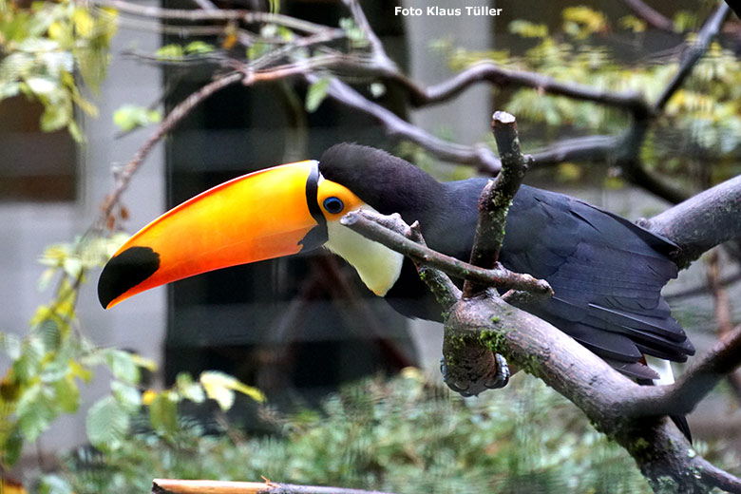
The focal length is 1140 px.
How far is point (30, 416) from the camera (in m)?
1.118
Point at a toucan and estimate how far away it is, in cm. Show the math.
Location: (383, 181)
Endpoints: (136, 234), (673, 276)
Apparent size = √((673 − 136)² + (276 − 234)²) = 539 px
Real size ≈ 43.0 cm
Distance = focal length × real size / apparent size = 1140 × 43.0 / 539 = 90.9 cm
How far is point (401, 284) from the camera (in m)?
0.969
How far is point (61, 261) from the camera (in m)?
1.166
